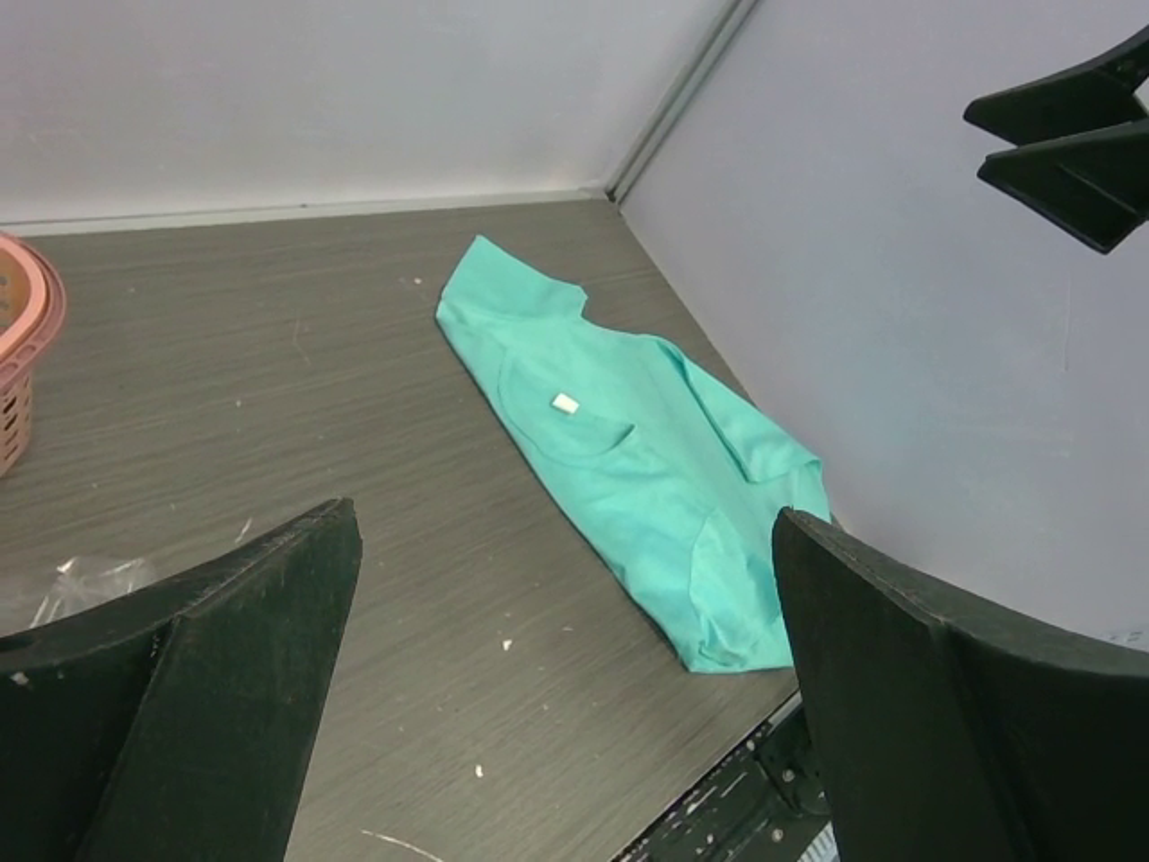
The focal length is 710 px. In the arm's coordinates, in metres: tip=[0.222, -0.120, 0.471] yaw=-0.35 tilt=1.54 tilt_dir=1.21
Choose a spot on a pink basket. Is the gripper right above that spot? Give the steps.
Pink basket: pixel (33, 300)
Going straight down, the gripper lands at: (276, 826)
Error right in the image ≈ -0.222 m
Error up in the image ≈ 0.231 m
Image right, in the arm's axes = (cos(yaw), sin(yaw)) = (cos(-0.35), sin(-0.35)) = (0.939, -0.343)
Image up, in the arm's axes = (-sin(yaw), cos(yaw)) = (0.343, 0.939)
Move = error right × image right + error up × image up = -0.222 × (0.939, -0.343) + 0.231 × (0.343, 0.939) = (-0.129, 0.293) m
Target = tip + move = (0.222, -0.120) + (-0.129, 0.293) = (0.093, 0.173) m
Distance to move = √((-0.129)² + 0.293²) = 0.320 m
Lined up (within 0.02 m)? 0.320 ≥ 0.02, so no
